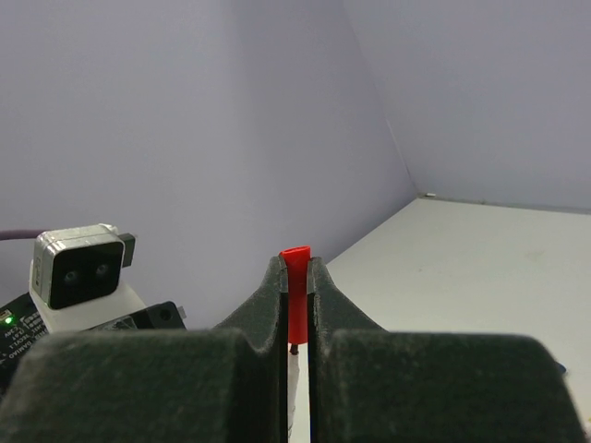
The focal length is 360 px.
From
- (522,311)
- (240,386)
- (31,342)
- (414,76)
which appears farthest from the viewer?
(414,76)

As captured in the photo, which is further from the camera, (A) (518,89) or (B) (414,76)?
(B) (414,76)

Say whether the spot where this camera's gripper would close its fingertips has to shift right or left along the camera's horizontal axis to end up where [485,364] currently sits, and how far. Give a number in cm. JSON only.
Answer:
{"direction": "right", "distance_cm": 1.8}

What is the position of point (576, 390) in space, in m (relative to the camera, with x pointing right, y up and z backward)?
(0.266, -0.159, -0.346)

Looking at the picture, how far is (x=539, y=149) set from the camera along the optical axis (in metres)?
0.610

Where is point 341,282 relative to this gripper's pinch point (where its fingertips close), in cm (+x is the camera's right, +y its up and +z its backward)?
(8.0, -9.7, -57.7)

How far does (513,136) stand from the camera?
63.5 cm

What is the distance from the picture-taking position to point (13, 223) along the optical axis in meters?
0.606

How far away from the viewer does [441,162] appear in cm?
81.6

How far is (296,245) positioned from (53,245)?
641 millimetres

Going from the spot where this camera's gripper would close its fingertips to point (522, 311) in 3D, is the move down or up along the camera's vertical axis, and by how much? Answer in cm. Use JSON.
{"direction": "down", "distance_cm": 9.3}

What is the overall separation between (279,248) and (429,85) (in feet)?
1.509

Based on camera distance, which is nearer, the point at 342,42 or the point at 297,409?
the point at 297,409

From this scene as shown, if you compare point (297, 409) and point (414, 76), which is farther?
point (414, 76)

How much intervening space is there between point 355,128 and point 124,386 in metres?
0.862

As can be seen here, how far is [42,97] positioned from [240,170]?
356mm

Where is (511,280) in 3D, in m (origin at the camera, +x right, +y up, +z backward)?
(0.301, -0.077, -0.516)

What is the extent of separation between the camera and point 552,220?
588 millimetres

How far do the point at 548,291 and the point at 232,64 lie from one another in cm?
66.1

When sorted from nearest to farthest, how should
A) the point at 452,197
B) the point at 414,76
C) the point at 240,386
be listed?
the point at 240,386 → the point at 414,76 → the point at 452,197

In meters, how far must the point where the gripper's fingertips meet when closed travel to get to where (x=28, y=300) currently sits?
0.222

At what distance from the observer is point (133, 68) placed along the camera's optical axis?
64.5 cm

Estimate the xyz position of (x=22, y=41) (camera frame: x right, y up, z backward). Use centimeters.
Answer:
(-44.8, 29.6, -57.6)

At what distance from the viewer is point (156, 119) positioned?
673mm

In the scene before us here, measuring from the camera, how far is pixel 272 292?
4.04 inches

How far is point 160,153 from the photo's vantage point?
0.684 m

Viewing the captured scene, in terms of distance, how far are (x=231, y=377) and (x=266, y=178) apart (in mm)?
754
